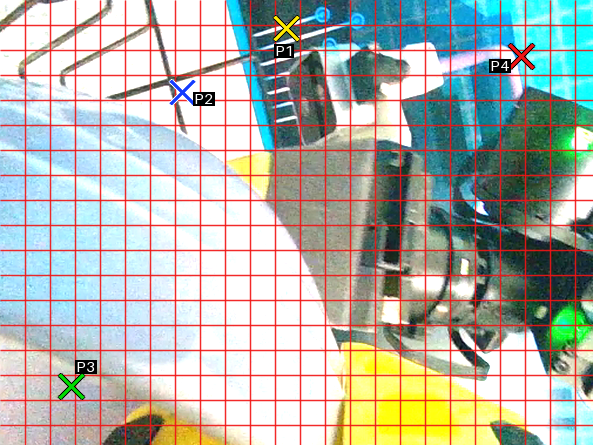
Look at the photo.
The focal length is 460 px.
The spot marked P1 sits 55 cm from the camera.
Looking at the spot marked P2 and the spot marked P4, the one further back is the spot marked P4.
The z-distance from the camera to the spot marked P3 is 12 cm.
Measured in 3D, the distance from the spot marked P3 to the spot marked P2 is 32 cm.
